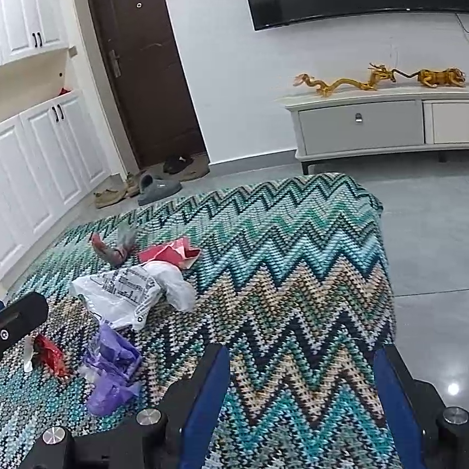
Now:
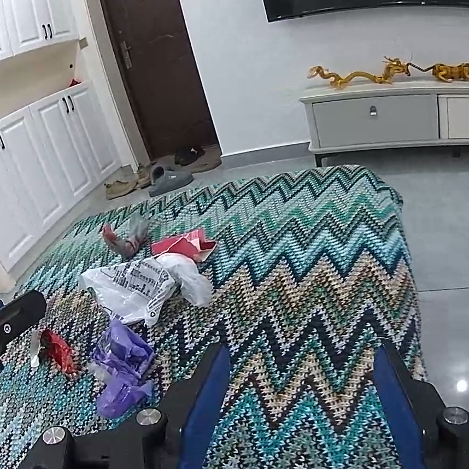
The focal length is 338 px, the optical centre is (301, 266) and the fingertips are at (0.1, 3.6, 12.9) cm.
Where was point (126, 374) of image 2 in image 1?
[115, 375]
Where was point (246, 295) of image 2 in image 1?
[228, 300]
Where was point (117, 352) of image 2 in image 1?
[106, 355]
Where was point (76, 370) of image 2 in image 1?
[67, 374]
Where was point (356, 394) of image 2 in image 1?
[330, 392]
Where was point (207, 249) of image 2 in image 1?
[192, 257]
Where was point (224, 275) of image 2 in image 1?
[208, 282]
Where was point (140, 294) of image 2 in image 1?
[128, 301]
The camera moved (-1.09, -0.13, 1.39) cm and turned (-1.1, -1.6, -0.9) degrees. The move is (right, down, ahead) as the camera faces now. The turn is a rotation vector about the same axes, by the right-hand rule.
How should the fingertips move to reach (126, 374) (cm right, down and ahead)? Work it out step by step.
Same point in image 1: (115, 375)
Lens distortion: too large to triangulate
Depth ≈ 22.8 cm
Right of the camera ≈ -13.6 cm
Down from the camera ≈ 8.4 cm
Offset = (right, down, depth) − fingertips = (-13.6, 8.4, 22.8) − (0.1, 3.6, 12.9) = (-13.7, 4.8, 9.9) cm
If I closed now, would that point be between the fingertips? no
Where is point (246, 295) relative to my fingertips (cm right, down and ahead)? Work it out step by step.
Same point in image 1: (228, 300)
Lens distortion: small
Corrected for the turn = (228, 300) rotated by (1.1, 1.6, 0.9) degrees = (237, 292)
Parallax in x = 237 − 246 = -9 px, too small to triangulate
Depth ≈ 30.8 cm
Right of the camera = (x − centre x) × depth / focal length = (246 − 301) × 30.8 / 338 = -5.0 cm
Down from the camera = (y − centre y) × depth / focal length = (295 − 266) × 30.8 / 338 = 2.6 cm
Offset = (right, down, depth) − fingertips = (-5.0, 2.6, 30.8) − (0.1, 3.6, 12.9) = (-5.1, -1.0, 17.9) cm
If I closed now, would that point be between the fingertips? no
